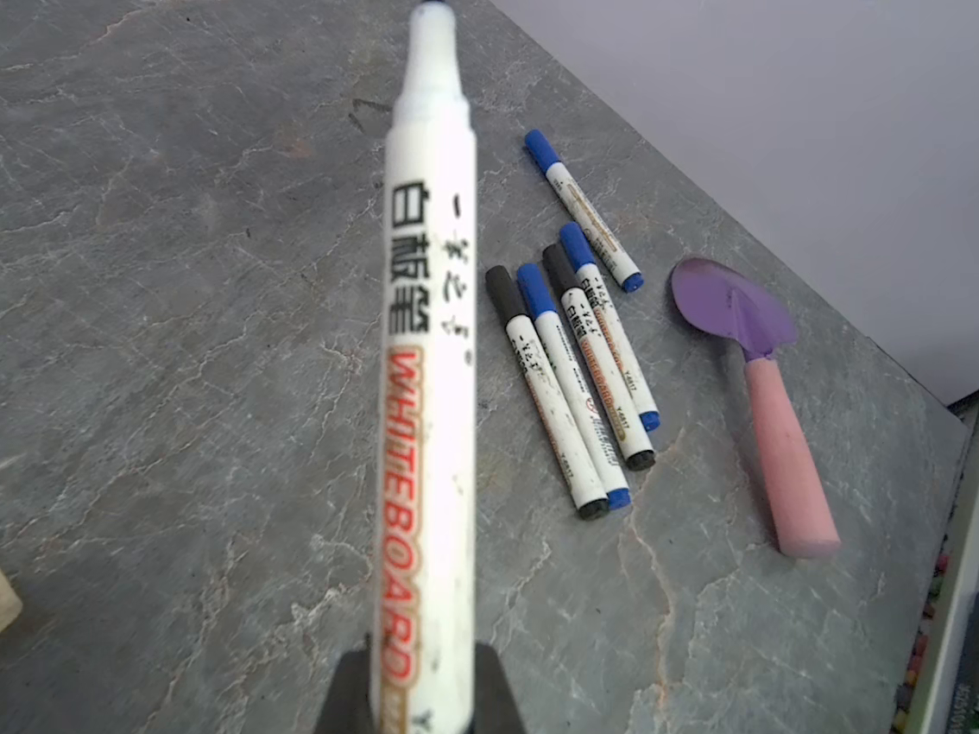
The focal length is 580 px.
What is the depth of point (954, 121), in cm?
40.3
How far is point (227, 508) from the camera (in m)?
0.22
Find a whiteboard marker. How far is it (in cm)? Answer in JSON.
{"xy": [586, 490], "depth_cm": 26.4}
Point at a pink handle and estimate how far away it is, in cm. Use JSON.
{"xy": [805, 526], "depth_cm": 28.3}
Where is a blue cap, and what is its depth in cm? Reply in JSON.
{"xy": [534, 288], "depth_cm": 32.9}
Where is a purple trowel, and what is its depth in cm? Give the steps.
Position in the image: (724, 303)
Edges: (711, 261), (835, 550)
Span in the image = sqrt((835 - 711)^2 + (550 - 261)^2) = 314 px
Real span ≈ 18.7 cm
Distance = focal length * real span / span in the image = 580 * 18.7 / 314 = 34.5 cm
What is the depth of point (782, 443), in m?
0.30
